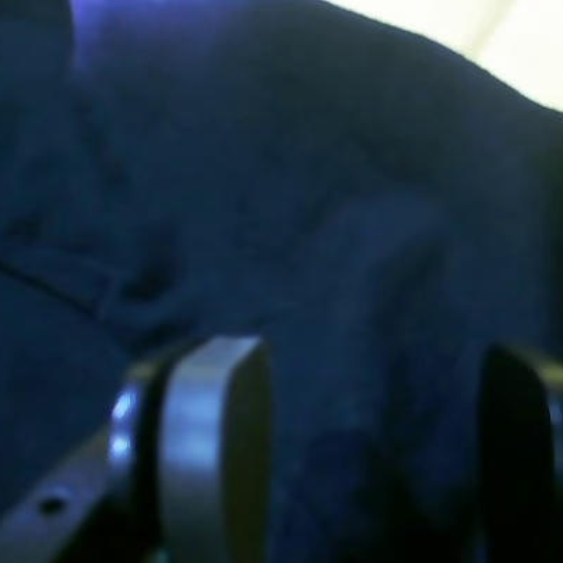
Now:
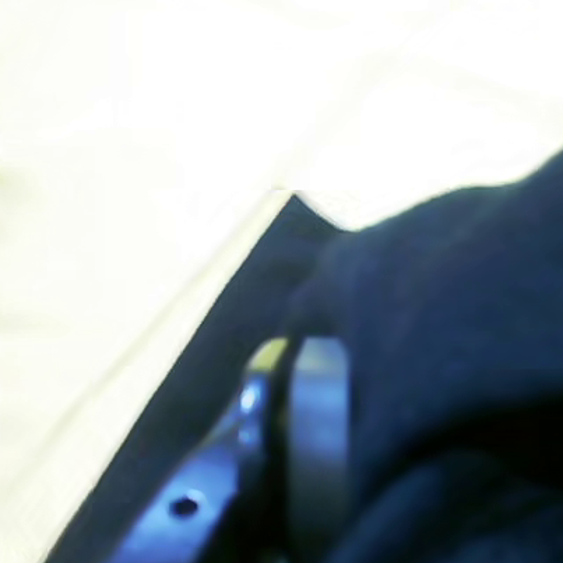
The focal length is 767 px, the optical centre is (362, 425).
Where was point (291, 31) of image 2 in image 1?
out of view
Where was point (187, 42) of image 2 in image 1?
out of view
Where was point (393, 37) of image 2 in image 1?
out of view
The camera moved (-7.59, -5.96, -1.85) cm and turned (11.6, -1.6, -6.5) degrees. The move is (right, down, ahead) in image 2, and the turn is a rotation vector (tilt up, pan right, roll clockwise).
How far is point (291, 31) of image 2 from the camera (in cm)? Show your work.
In image 1: out of view, so can't triangulate
Depth: about 35.1 cm
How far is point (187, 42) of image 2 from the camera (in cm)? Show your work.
In image 1: out of view, so can't triangulate
Depth: about 36.9 cm
